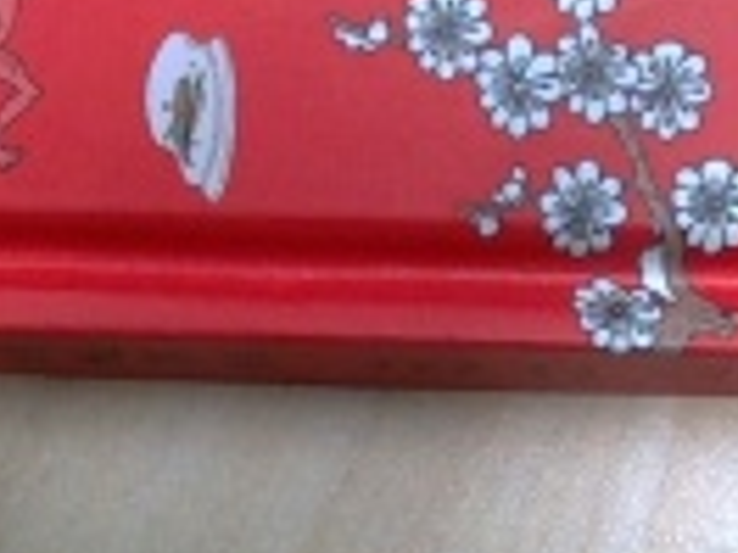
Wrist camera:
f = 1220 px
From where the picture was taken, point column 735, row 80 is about 9.0 cm away.
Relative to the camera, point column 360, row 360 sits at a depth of 8.9 cm.
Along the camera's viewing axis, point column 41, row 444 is 9.8 cm out.
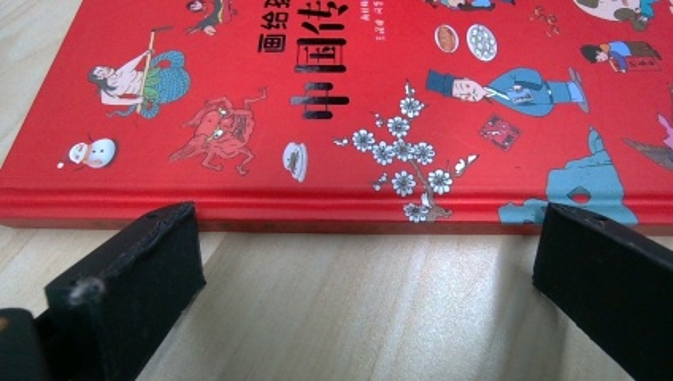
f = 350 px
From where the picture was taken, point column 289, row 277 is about 9.6 cm away.
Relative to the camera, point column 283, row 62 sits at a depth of 10.7 cm.
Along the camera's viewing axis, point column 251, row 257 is 9.8 cm out.
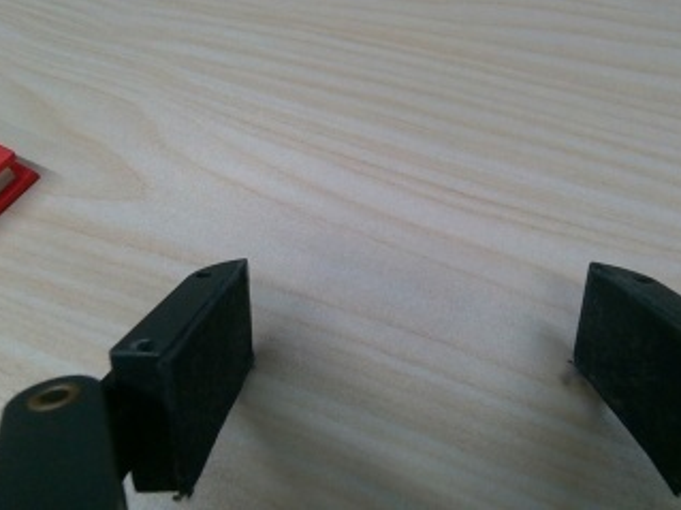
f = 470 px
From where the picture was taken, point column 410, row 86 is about 14.6 cm away.
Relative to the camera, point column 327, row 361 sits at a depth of 10.3 cm.
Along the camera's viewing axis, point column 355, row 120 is 14.0 cm out.
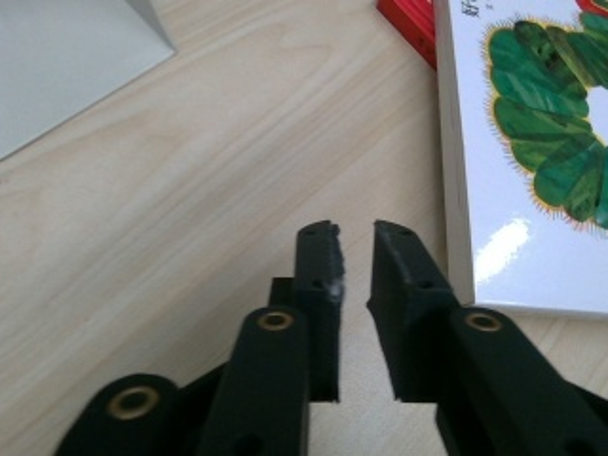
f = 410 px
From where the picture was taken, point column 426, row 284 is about 7.9 cm away.
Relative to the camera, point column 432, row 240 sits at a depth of 16.5 cm.
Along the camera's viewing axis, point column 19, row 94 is 15.6 cm out.
